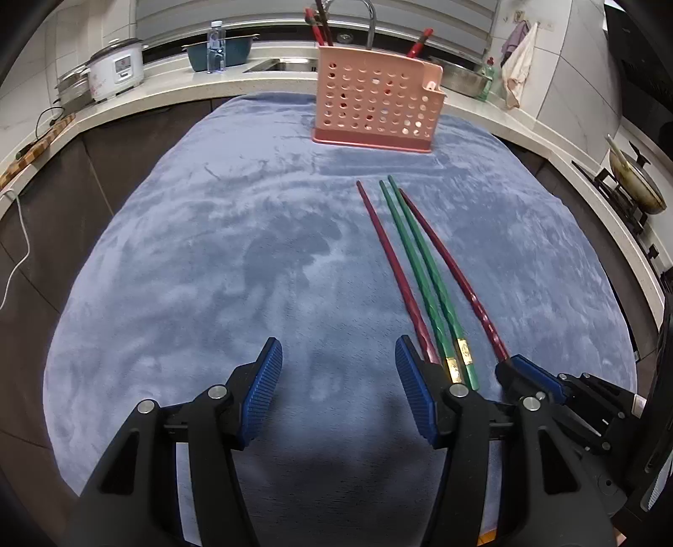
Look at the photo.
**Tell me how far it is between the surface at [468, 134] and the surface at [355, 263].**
0.490 m

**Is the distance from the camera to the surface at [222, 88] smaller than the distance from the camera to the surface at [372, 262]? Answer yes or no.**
no

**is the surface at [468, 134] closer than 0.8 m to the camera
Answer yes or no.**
yes

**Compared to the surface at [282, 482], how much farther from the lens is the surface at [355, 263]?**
0.098 m

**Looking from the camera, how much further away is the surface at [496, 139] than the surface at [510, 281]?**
0.296 m

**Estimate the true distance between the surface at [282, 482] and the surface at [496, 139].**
0.747 m

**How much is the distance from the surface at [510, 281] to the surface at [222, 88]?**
0.661 m

